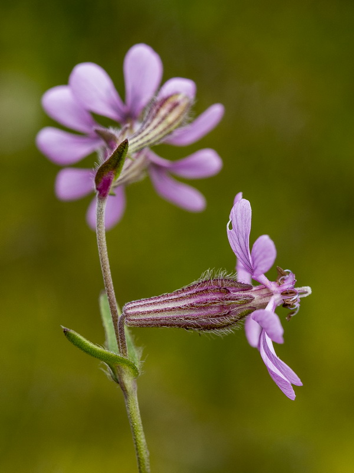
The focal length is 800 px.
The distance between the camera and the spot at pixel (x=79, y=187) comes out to 10.9 centimetres.
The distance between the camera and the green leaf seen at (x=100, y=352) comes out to 7.6 centimetres.
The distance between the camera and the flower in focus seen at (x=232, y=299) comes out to 8.1 centimetres.
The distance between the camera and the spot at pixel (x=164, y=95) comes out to 9.8 centimetres.
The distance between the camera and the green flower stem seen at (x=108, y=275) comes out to 8.0 centimetres.
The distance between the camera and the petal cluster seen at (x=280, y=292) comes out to 8.2 centimetres.
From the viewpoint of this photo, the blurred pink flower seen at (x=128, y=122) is 10.5 centimetres away.
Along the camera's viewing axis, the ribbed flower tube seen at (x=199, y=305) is 8.1 centimetres out.
